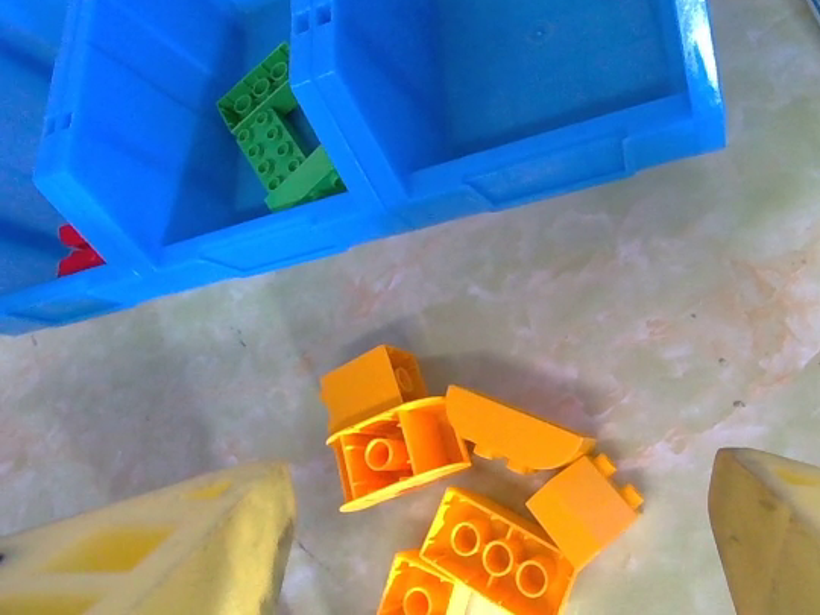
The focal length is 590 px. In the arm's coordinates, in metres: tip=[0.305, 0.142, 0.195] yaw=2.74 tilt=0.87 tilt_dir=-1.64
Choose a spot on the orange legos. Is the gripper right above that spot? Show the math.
Orange legos: at (479, 541)
Spot straight below the gripper: (659, 480)
Error right in the picture ~ -0.074 m
Error up in the picture ~ -0.022 m
Picture right, in the arm's axes = (cos(yaw), sin(yaw)) = (cos(2.74), sin(2.74)) = (-0.920, 0.391)
Picture up, in the arm's axes = (-sin(yaw), cos(yaw)) = (-0.391, -0.920)
Move = error right * picture right + error up * picture up = -0.074 * (-0.920, 0.391) + (-0.022) * (-0.391, -0.920) = (0.077, -0.009) m
Target = tip + move = (0.305, 0.142) + (0.077, -0.009) = (0.382, 0.133) m
Distance to move = sqrt(0.077**2 + (-0.009)**2) = 0.078 m
Lined up (within 0.02 m)? 0.078 >= 0.02, so no
